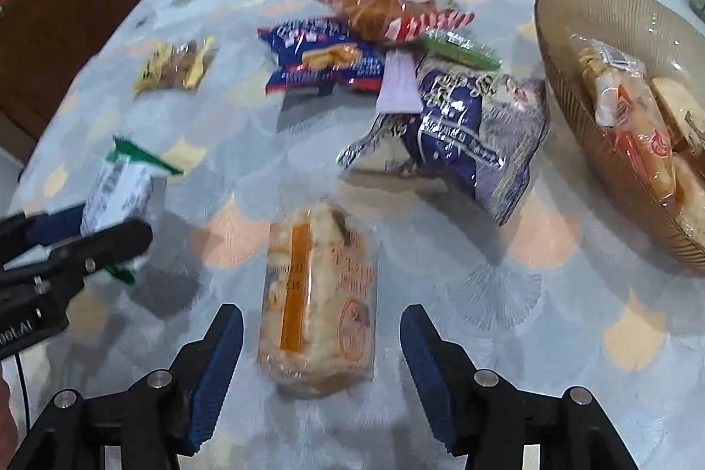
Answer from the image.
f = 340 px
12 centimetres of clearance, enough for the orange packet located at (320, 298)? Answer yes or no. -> yes
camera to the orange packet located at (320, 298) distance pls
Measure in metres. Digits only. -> 0.134
